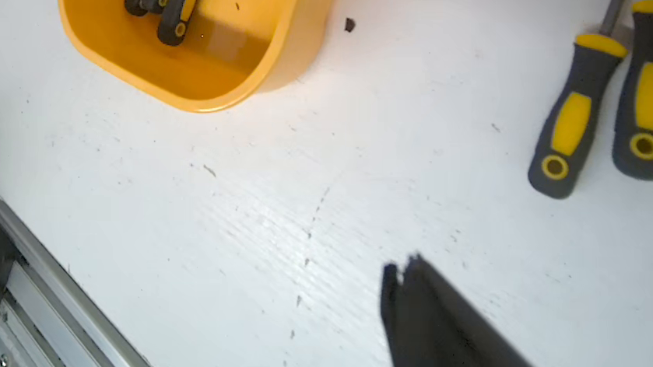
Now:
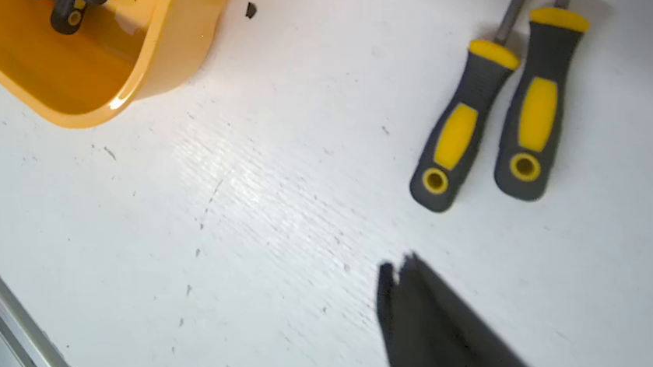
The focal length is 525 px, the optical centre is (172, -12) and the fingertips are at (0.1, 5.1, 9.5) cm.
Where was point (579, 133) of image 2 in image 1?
out of view
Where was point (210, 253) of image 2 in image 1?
[320, 261]
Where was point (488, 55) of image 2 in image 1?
[595, 46]
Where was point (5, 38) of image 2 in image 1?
[116, 47]
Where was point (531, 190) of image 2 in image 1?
out of view
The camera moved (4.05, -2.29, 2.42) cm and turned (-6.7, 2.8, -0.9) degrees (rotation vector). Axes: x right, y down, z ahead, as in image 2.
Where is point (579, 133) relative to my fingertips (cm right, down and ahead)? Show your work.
Same point in image 1: out of view, so can't triangulate
Depth ≈ 17.6 cm
Right of the camera ≈ 13.7 cm
Down from the camera ≈ 4.5 cm
Offset = (right, down, depth) − fingertips = (13.7, 4.5, 17.6) − (0.1, 5.1, 9.5) = (13.6, -0.6, 8.1) cm
Would closing now pinch that exact spot? no
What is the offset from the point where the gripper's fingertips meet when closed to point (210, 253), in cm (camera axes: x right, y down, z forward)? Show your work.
Same point in image 1: (320, 261)
Lens distortion: small
With the camera's turn undone = (320, 261) rotated by (6.7, -2.8, 0.9) degrees = (282, 186)
Disparity in x = 282 − 210 = 72 px
Pixels from centre = 282 − 172 = 110 px
Depth = (focal length × move right − pixels from centre × move ahead) / disparity = (525 × 4.05 − 110 × 2.42) / 72 = (2126.25 − 266.2) / 72 = 1860.05 / 72 = 25.8 cm
Right of the camera ≈ 1.9 cm
Down from the camera ≈ 12.1 cm
Offset = (right, down, depth) − fingertips = (1.9, 12.1, 25.8) − (0.1, 5.1, 9.5) = (1.8, 7.0, 16.3) cm
Would closing now pinch that exact spot? no
